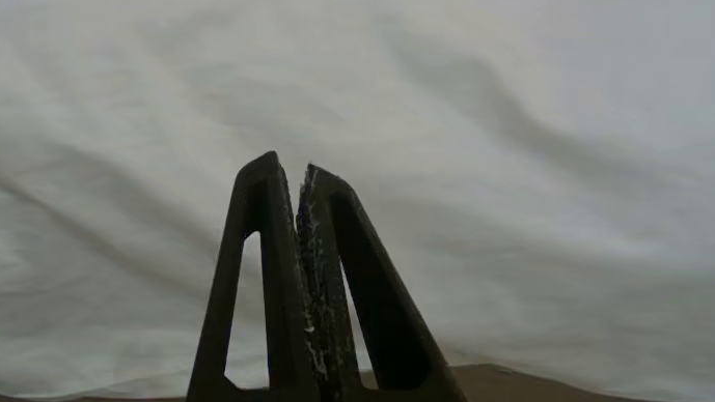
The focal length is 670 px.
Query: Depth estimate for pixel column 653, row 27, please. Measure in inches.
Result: 13.7 in
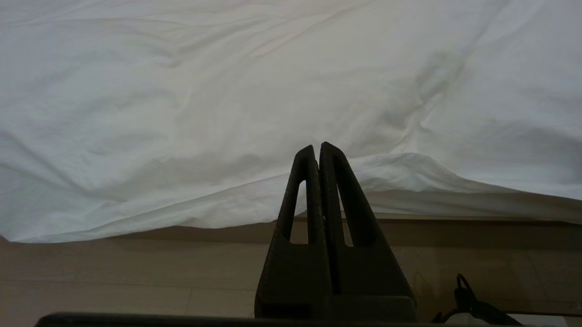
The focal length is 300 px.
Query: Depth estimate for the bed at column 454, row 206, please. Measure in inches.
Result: 14.6 in
